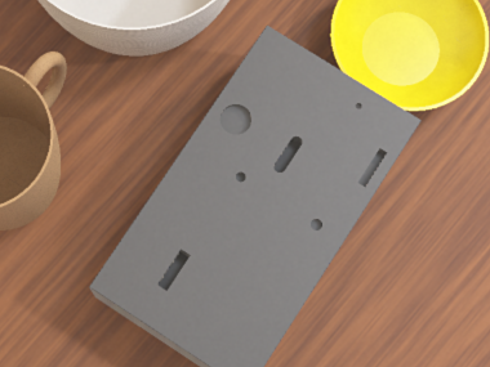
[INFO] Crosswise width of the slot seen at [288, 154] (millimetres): 8
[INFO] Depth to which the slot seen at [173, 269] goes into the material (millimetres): 12
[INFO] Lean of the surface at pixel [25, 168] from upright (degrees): 90
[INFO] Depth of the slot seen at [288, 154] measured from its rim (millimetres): 11
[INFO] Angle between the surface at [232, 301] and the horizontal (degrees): 0
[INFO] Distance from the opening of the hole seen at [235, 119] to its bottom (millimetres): 4
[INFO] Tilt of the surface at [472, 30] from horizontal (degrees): 51
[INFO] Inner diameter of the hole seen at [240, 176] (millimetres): 7
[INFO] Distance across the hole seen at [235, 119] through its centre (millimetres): 21
